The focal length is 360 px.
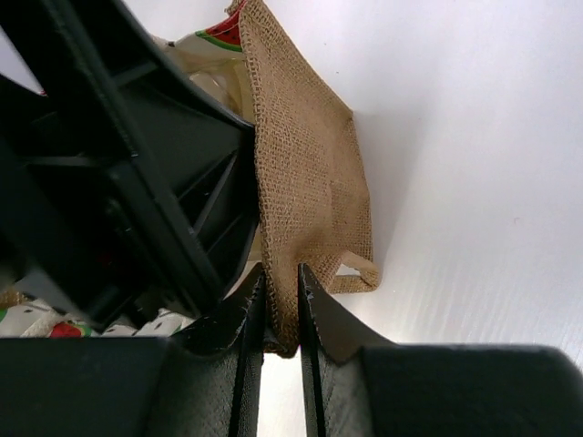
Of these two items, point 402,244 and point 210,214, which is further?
point 402,244

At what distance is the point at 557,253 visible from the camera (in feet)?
0.684

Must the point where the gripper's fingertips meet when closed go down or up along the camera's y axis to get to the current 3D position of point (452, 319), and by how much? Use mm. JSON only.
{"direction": "down", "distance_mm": 43}

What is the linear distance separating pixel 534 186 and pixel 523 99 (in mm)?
58

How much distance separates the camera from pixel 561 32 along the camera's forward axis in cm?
22.4

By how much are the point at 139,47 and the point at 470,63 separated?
0.241 m

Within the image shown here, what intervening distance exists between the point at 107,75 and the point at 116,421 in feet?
0.209

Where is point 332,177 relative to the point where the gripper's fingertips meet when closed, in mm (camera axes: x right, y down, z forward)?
(27, -46, 60)

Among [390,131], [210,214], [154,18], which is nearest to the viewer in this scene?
[210,214]

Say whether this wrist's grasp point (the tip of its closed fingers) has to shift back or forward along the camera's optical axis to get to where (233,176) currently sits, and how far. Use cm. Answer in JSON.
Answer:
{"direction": "back", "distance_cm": 2.5}

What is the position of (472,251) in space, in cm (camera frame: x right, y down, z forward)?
(11.7, 1.9, 22.9)

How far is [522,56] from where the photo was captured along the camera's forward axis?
0.759ft

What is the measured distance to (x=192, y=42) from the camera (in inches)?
5.59

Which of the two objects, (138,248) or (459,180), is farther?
(459,180)

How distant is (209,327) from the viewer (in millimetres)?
82

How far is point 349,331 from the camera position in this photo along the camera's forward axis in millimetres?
80

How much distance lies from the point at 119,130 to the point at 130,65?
0.019 m

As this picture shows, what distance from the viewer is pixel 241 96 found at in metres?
0.154

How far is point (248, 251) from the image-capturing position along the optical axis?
12.4cm

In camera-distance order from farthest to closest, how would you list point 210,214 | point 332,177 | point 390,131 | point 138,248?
point 390,131
point 332,177
point 210,214
point 138,248

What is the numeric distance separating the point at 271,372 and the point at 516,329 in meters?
0.173

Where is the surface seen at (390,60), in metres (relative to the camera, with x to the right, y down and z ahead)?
(0.076, -0.123, 0.272)

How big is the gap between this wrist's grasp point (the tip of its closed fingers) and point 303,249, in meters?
0.014

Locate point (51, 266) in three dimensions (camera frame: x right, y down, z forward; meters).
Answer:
(-0.052, 0.010, 0.076)

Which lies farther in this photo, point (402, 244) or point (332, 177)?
point (402, 244)

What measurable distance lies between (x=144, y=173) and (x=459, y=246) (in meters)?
0.213

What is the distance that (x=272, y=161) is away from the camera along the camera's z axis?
0.137 meters
